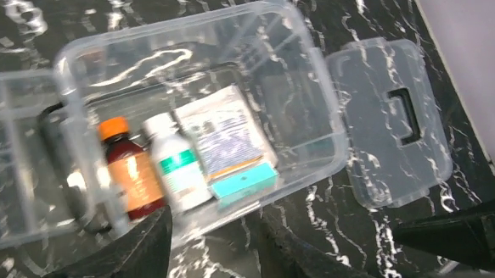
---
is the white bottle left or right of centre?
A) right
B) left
B
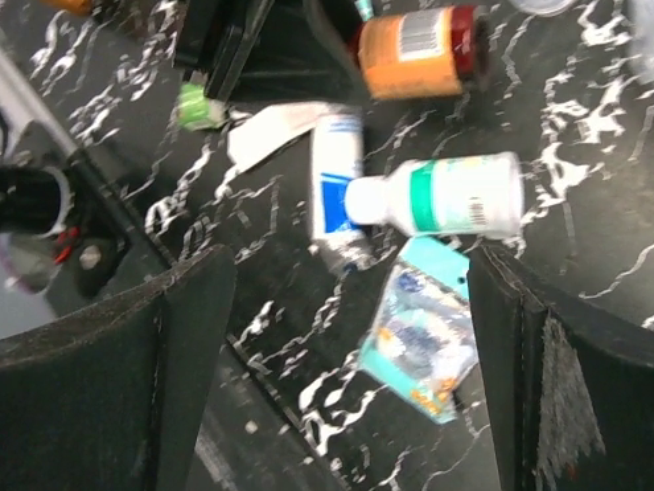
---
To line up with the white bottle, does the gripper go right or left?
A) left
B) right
B
